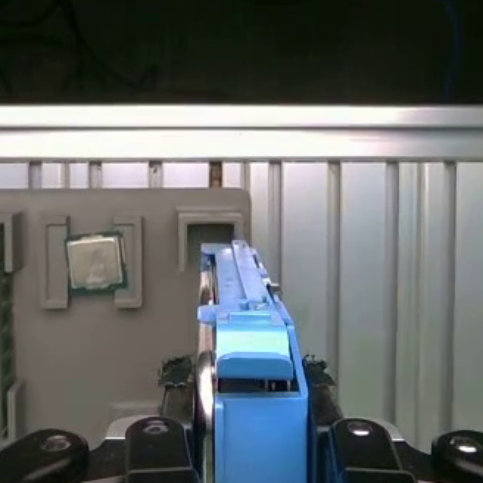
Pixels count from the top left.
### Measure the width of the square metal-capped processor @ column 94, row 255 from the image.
The square metal-capped processor @ column 94, row 255 is roughly 0.035 m across.

